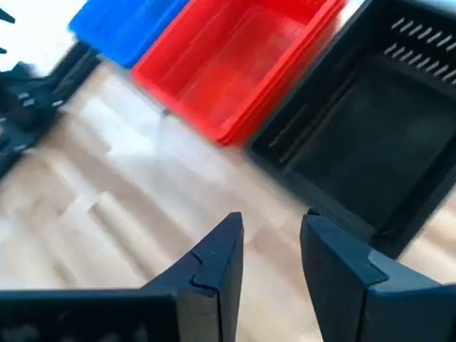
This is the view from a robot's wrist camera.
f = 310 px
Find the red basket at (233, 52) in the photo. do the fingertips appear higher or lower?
Lower.
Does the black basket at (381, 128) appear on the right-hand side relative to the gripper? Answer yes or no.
Yes.
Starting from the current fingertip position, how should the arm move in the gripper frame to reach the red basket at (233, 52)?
Left: 22mm, then up: 60mm, then forward: 242mm.
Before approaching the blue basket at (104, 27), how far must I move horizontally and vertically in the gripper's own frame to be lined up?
Left: 173mm, then up: 89mm.
